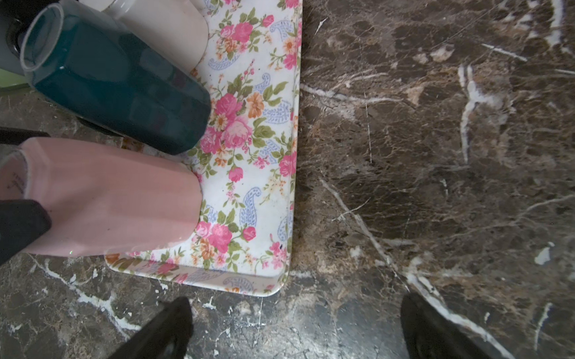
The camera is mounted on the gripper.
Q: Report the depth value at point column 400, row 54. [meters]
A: 0.182 m
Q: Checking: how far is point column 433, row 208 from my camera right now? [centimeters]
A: 15.7 cm
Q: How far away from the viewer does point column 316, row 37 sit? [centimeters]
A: 21.3 cm
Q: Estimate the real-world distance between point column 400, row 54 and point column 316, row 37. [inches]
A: 3.1 in
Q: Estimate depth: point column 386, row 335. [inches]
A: 6.1 in
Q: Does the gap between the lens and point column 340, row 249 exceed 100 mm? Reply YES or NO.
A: YES
